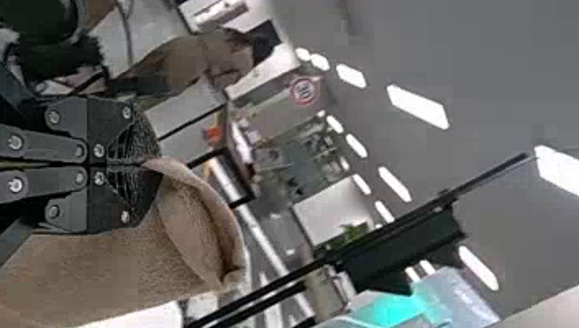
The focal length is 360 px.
- Tell me which of the spot at (223, 10) and the spot at (451, 309) is more distant from the lens.
- The spot at (223, 10), it's more distant.
- distance from camera to the spot at (569, 323)?
- Somewhere near 199 cm.
- How far is the spot at (494, 199) from where the picture was taken?
- The depth is 370 cm.
- Depth order question: does the spot at (269, 317) come after the spot at (282, 281) going away from the camera? Write 1 for yes and 0 for no.
- 1
